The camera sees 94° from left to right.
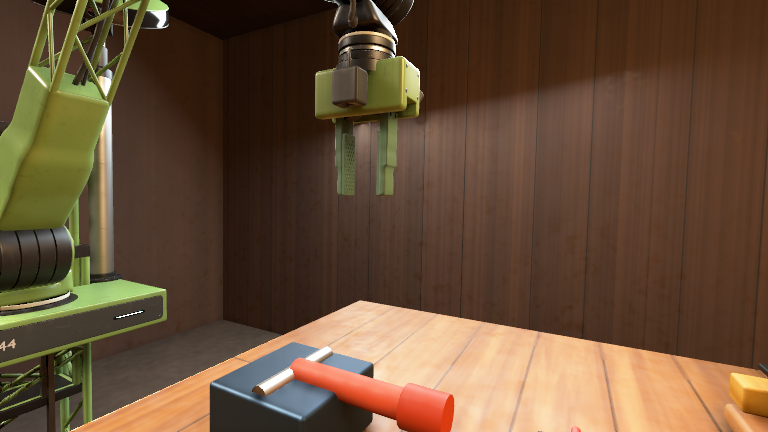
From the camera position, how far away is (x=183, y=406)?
496mm

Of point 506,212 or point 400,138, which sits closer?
point 506,212

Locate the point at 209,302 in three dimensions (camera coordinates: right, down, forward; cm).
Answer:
(-138.1, 68.4, 284.4)

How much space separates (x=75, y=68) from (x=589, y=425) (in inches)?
109.30

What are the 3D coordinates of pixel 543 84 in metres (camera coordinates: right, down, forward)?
(0.790, -0.651, 1.780)

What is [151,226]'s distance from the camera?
7.974 feet

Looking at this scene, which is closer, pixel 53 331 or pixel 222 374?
pixel 222 374

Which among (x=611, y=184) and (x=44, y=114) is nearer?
(x=44, y=114)

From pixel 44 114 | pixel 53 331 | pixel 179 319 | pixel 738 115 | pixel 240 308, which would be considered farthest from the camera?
pixel 240 308

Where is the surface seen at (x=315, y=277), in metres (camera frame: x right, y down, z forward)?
(-0.474, 0.425, 2.487)

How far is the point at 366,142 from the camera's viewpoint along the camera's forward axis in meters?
2.263

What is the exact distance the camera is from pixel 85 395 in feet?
3.033

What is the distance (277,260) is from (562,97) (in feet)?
6.847

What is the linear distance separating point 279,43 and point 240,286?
6.079ft

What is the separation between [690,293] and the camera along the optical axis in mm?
1538

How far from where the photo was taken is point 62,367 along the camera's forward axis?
968 mm

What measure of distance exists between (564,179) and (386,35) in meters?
1.626

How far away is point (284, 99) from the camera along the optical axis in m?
2.569

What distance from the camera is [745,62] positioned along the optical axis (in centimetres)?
143.5

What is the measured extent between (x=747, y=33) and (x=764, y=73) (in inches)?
6.86

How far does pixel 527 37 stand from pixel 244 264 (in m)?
2.434

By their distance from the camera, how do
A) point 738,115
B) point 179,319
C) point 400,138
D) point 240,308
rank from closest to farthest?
point 738,115 < point 400,138 < point 179,319 < point 240,308

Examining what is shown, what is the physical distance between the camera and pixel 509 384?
575 mm
